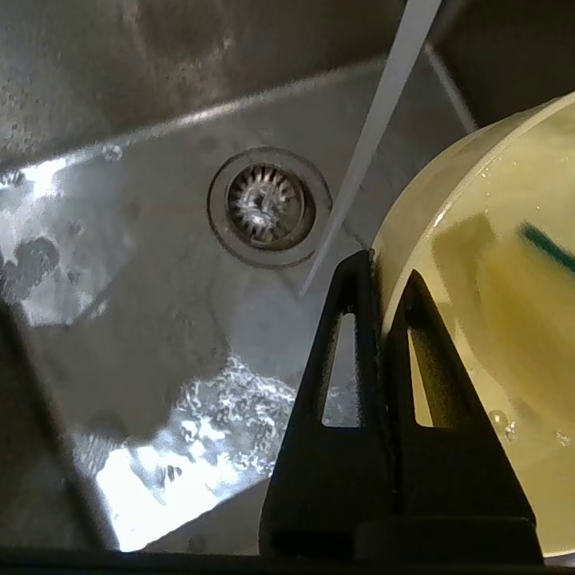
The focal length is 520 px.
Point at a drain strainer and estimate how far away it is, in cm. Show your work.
Pixel: (268, 198)
Endpoints: (244, 260), (289, 152)
Span in pixels = sqrt((289 - 244)^2 + (260 - 152)^2) = 117 px
Real span ≈ 11.3 cm
Distance from the camera = focal length * real span / span in pixels = 520 * 11.3 / 117 = 50.2 cm
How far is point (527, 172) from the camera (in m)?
0.162
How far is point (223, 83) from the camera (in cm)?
44.5
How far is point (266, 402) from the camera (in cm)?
44.0
